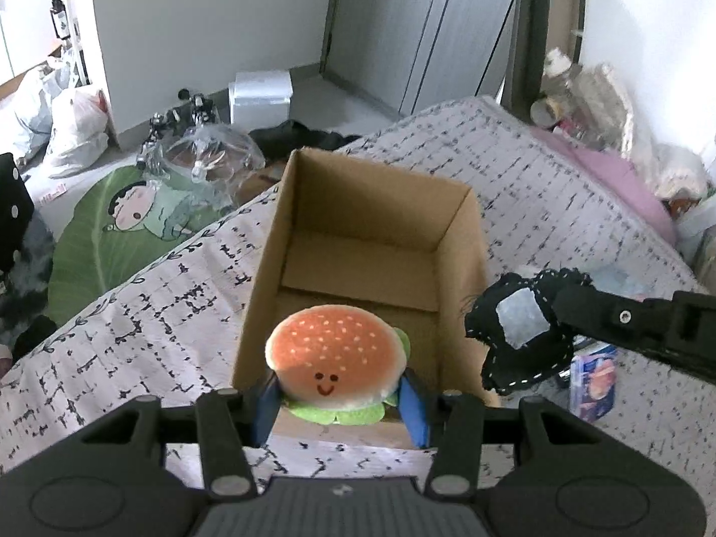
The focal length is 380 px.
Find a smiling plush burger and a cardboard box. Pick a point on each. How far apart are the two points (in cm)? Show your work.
Smiling plush burger: pixel (332, 356), depth ≈ 11.7 cm
Cardboard box: pixel (390, 243), depth ≈ 36.1 cm
Gap across the image ≈ 8.2 cm
Depth gap = 36.1 − 11.7 = 24.4 cm
Total distance = √(gap across the image² + depth gap²) = √(8.2² + 24.4²) = 25.7 cm
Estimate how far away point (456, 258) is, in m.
0.30
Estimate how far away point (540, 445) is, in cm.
6.8
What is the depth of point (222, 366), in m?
0.28
